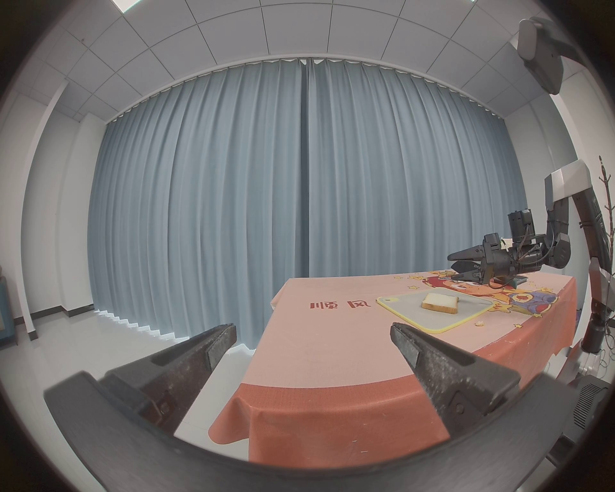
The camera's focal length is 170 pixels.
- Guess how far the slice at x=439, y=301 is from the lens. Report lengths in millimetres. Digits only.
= 297
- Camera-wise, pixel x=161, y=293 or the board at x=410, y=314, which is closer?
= board at x=410, y=314
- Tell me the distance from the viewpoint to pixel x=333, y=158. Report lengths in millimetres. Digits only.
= 1171
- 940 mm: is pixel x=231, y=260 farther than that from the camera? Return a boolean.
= True
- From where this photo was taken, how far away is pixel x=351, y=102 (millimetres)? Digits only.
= 1184
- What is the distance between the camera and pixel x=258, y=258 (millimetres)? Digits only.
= 1201
